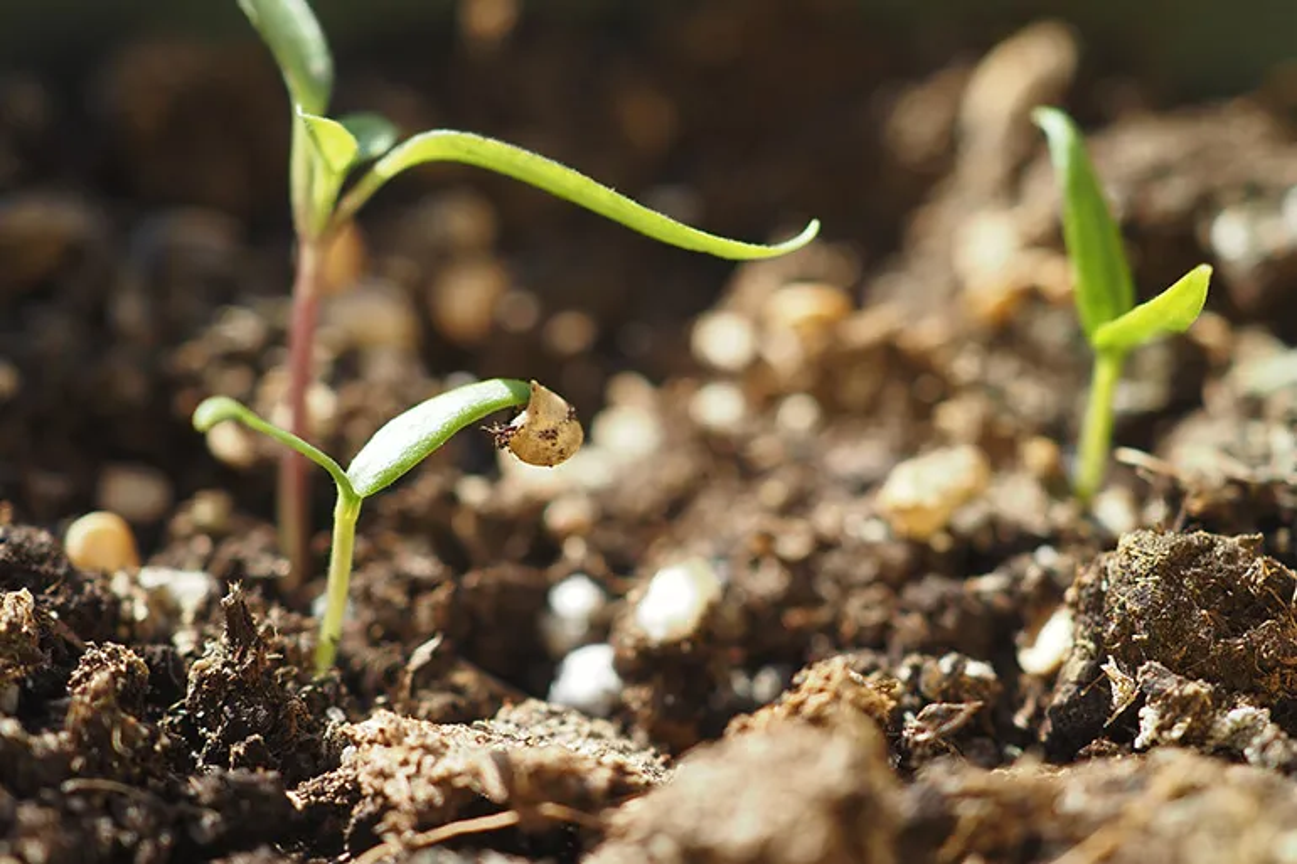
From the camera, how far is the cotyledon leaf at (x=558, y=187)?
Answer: ~9.8cm
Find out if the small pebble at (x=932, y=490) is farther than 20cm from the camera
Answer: No
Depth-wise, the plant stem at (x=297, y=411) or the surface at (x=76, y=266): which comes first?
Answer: The plant stem at (x=297, y=411)
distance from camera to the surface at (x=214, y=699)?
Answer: ~9.6cm
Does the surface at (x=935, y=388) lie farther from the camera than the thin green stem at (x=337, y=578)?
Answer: Yes
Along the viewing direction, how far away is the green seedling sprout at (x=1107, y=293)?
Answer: ~11.1cm
